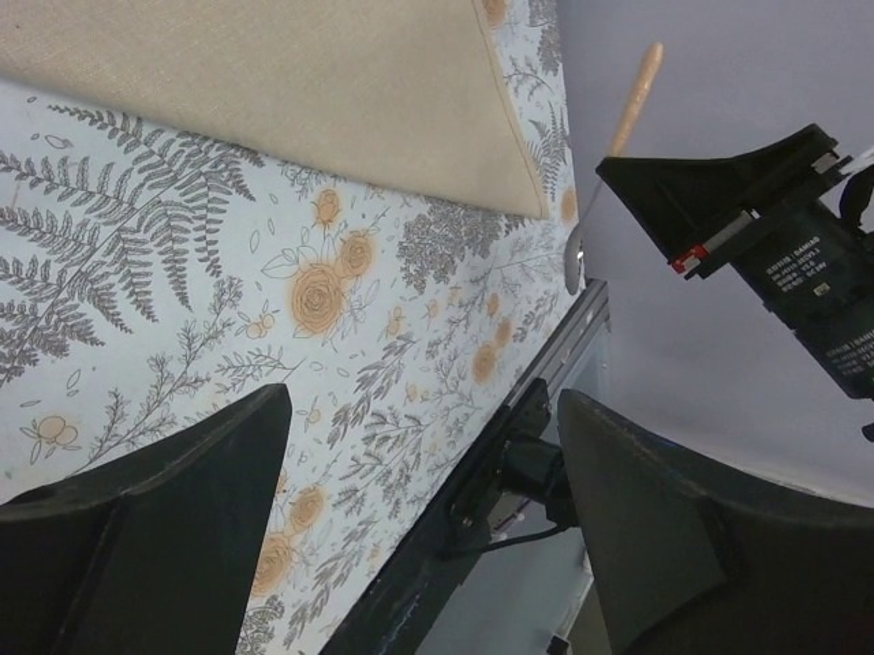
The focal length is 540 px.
> how far is the hand from the beige napkin located at <377, 92> at the finger tips
Use millimeters. Roughly is fine.
255
